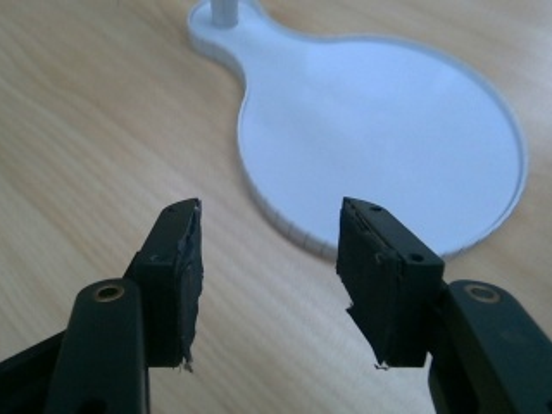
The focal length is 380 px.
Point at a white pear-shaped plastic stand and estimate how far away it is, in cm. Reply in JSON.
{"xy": [375, 125], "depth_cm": 23.2}
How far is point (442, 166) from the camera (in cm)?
21.5
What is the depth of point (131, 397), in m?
0.048
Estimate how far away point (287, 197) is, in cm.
20.9
